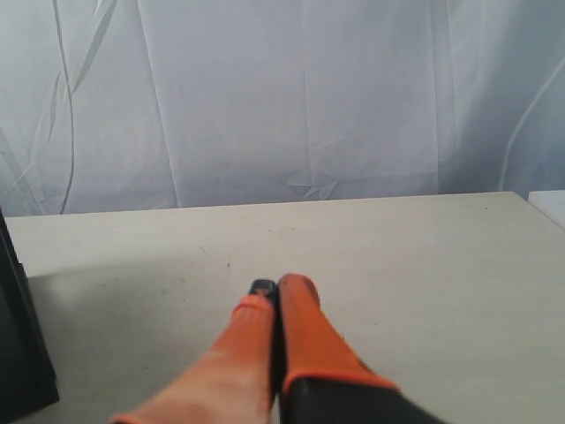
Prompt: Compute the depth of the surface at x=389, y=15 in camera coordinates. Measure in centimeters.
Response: 66.9 cm.

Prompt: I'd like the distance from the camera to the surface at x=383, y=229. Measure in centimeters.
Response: 63.9 cm.

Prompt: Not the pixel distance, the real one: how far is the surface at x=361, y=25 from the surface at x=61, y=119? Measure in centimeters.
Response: 51.9 cm.

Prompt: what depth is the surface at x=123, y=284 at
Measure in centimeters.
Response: 54.5 cm.

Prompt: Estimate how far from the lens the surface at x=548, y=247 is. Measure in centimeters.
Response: 57.2 cm.

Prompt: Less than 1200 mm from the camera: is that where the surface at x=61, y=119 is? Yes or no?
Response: Yes.

